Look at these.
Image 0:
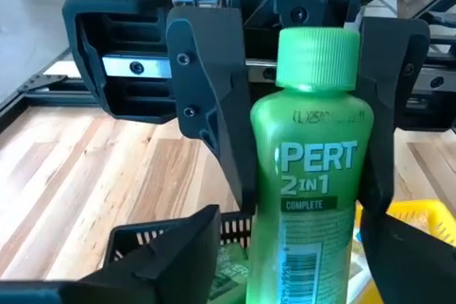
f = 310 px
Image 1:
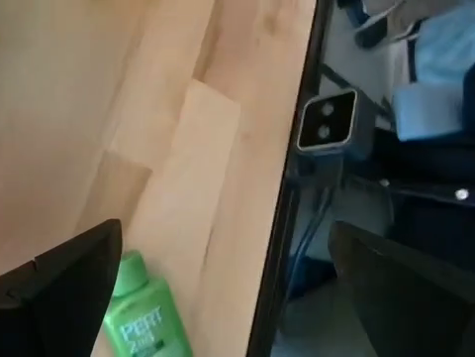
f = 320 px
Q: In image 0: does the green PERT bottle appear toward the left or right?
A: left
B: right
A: B
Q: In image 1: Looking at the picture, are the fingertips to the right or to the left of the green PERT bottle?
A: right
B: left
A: A
